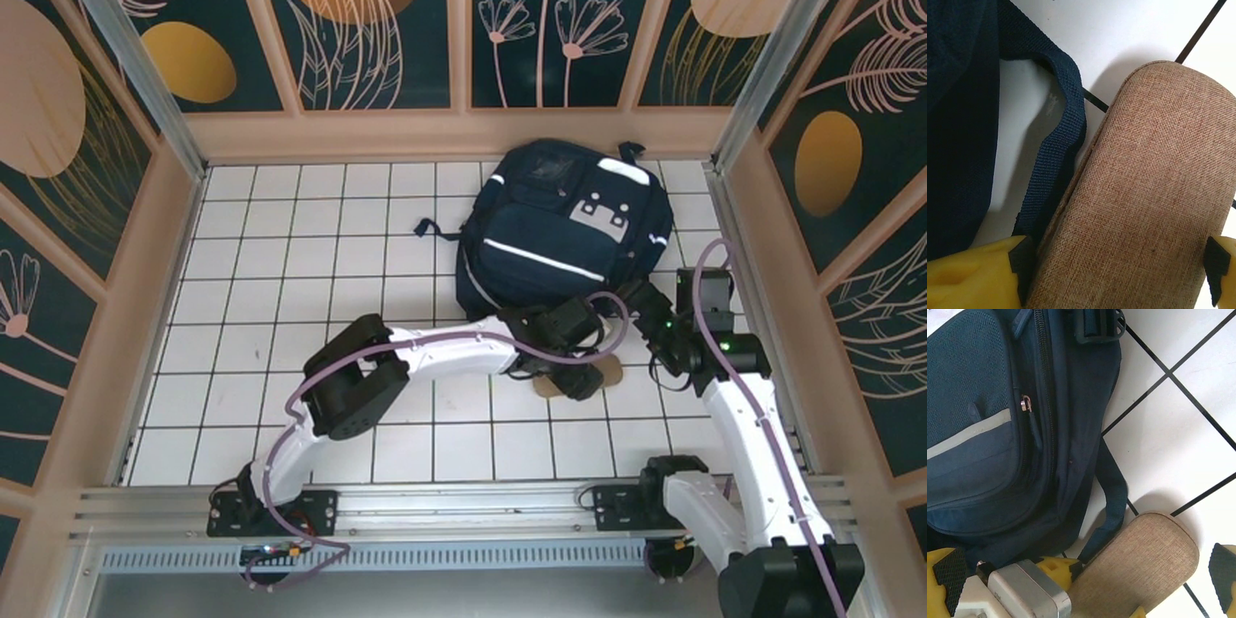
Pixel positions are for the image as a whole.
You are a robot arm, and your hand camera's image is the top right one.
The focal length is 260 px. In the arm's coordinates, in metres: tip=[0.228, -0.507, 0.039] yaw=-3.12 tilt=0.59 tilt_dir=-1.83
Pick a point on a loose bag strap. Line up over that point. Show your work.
Loose bag strap: at (1059, 148)
Going straight down, the gripper lands at: (1119, 248)
Offset right in the picture ≈ -0.023 m
Offset up in the picture ≈ 0.039 m
Picture right, in the arm's axes = (cos(yaw), sin(yaw)) = (cos(-3.12), sin(-3.12)) = (-1.000, -0.022)
Picture up, in the arm's axes = (-sin(yaw), cos(yaw)) = (0.022, -1.000)
Move = offset right * picture right + offset up * picture up = -0.023 * (-1.000, -0.022) + 0.039 * (0.022, -1.000) = (0.024, -0.038) m
New position = tip + move = (0.228, -0.507) + (0.024, -0.038) = (0.252, -0.545) m
Length of the move = sqrt(0.024^2 + (-0.038)^2) = 0.045 m
Lined up already (within 0.02 m)? 0.045 >= 0.02, so no
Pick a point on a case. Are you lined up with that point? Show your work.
Case: at (1162, 180)
Going straight down, the gripper lands at: (1119, 248)
Offset right in the picture ≈ 0.015 m
Offset up in the picture ≈ 0.025 m
Picture right, in the arm's axes = (cos(yaw), sin(yaw)) = (cos(-3.12), sin(-3.12)) = (-1.000, -0.022)
Picture up, in the arm's axes = (-sin(yaw), cos(yaw)) = (0.022, -1.000)
Move = offset right * picture right + offset up * picture up = 0.015 * (-1.000, -0.022) + 0.025 * (0.022, -1.000) = (-0.014, -0.025) m
New position = tip + move = (0.228, -0.507) + (-0.014, -0.025) = (0.214, -0.532) m
Length of the move = sqrt((-0.014)^2 + (-0.025)^2) = 0.029 m
Lined up (within 0.02 m)? 0.029 >= 0.02, so no
